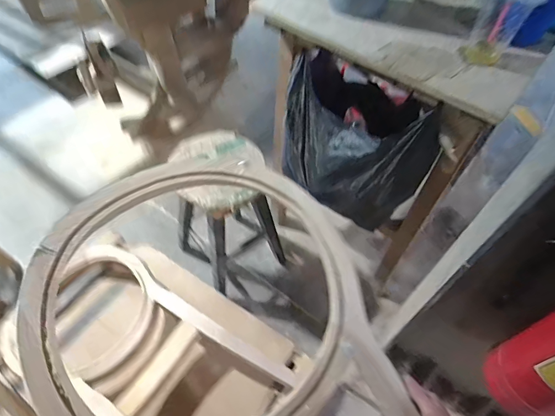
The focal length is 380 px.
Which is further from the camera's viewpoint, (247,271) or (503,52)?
(247,271)

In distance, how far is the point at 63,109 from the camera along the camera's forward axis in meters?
1.998

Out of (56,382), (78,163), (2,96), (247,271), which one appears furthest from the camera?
(2,96)

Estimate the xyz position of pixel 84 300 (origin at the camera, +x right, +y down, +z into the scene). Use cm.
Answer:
(-72.1, 34.8, 142.4)

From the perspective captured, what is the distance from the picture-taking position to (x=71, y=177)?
178.5cm

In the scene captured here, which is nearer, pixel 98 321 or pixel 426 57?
pixel 426 57

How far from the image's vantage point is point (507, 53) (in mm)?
813

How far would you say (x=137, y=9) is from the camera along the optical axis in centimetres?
137.2

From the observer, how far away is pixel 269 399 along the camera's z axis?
3.878 ft

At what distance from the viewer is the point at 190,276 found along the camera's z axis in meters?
1.372

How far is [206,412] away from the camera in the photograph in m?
1.178

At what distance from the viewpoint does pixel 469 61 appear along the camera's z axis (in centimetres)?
82.6

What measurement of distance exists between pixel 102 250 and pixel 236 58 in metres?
1.285

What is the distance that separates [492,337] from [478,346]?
6.8 centimetres

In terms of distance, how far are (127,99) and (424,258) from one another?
1516mm

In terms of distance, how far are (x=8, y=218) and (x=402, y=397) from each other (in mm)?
1746

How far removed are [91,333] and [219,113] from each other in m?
1.286

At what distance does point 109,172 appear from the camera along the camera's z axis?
1822mm

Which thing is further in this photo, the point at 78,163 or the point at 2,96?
the point at 2,96

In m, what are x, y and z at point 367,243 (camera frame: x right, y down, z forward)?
(0.393, 0.153, 1.662)

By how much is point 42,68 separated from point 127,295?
52.37 inches

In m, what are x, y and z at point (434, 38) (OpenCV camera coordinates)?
(0.350, -0.379, 0.850)

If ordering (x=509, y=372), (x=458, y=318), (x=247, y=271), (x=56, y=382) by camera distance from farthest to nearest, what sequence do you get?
1. (x=247, y=271)
2. (x=458, y=318)
3. (x=509, y=372)
4. (x=56, y=382)
